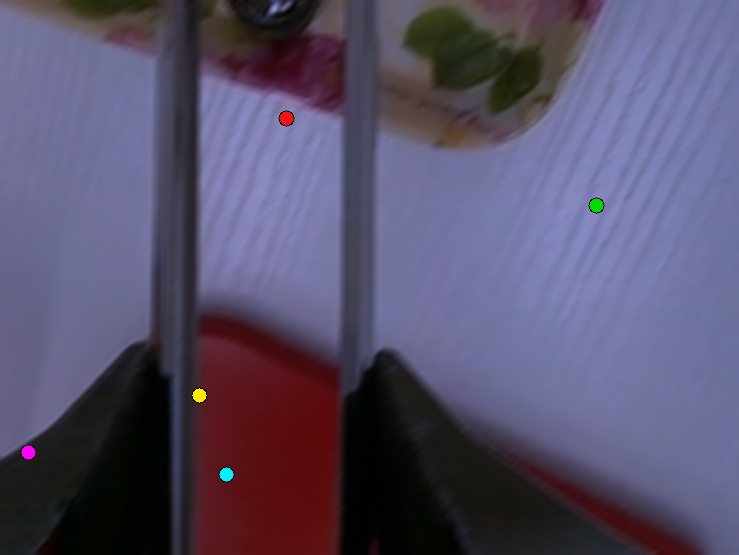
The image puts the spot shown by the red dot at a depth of 10.4 inches.
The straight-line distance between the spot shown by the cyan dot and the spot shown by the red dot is 4.3 inches.
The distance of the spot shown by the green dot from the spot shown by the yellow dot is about 4.7 inches.
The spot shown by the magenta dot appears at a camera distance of 4.1 inches.
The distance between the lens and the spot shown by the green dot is 10.7 inches.
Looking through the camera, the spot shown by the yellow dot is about 11.7 inches away.
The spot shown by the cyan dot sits 12.2 inches from the camera.
